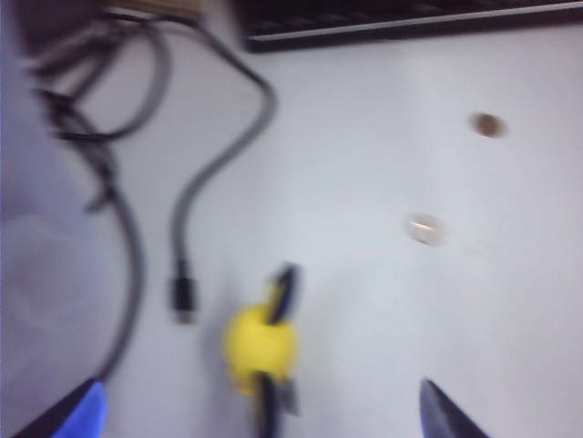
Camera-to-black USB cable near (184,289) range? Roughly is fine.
8 in

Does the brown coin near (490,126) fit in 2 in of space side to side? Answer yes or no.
yes

